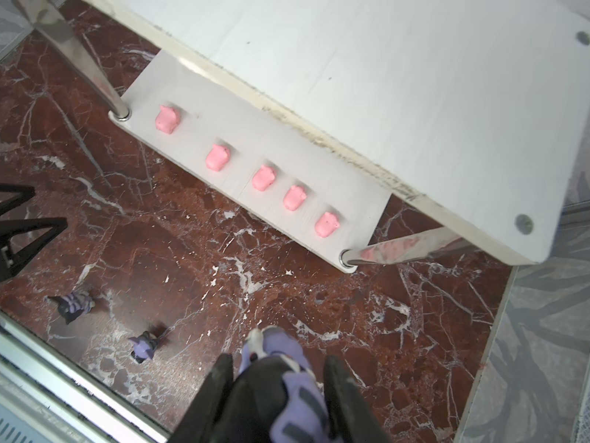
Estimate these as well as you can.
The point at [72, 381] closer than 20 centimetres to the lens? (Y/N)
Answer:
N
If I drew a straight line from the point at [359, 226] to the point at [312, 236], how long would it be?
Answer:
8.8 centimetres
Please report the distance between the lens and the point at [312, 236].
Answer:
43.5 centimetres
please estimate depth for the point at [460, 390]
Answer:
49.8 centimetres
